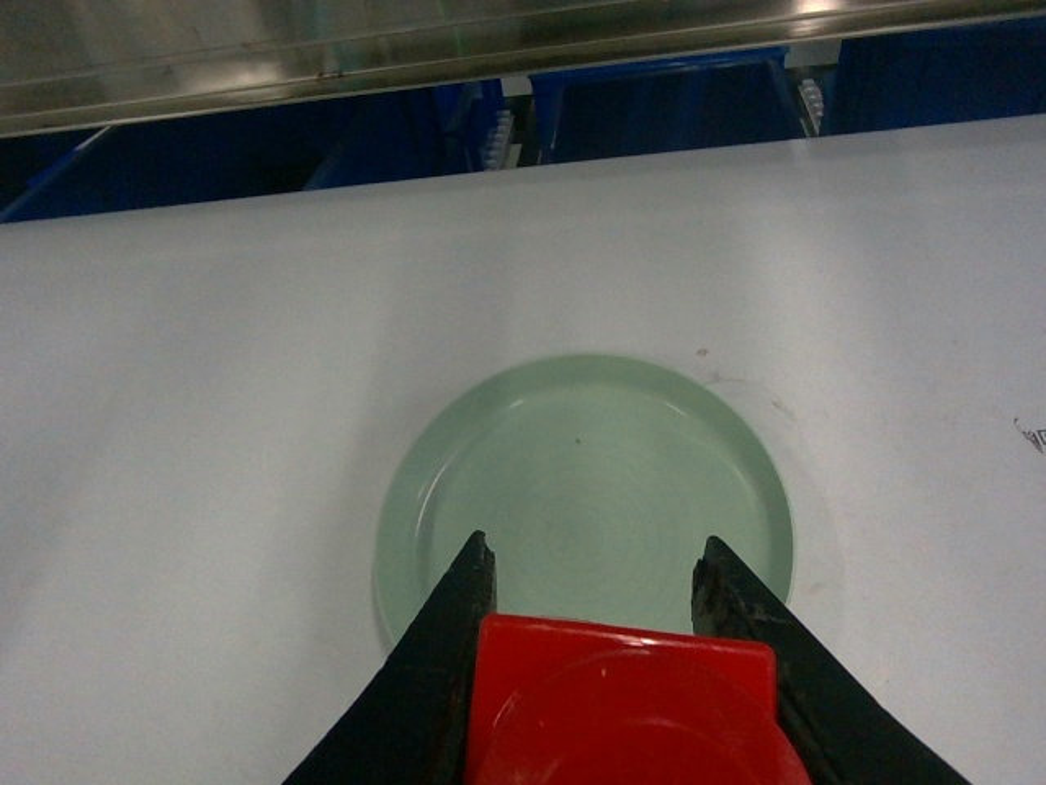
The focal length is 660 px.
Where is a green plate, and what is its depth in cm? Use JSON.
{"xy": [589, 475], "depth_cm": 32.1}
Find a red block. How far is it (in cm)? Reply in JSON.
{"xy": [621, 705], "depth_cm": 6.1}
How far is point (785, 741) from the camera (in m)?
0.064
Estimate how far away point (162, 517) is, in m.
0.351
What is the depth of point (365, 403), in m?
0.371
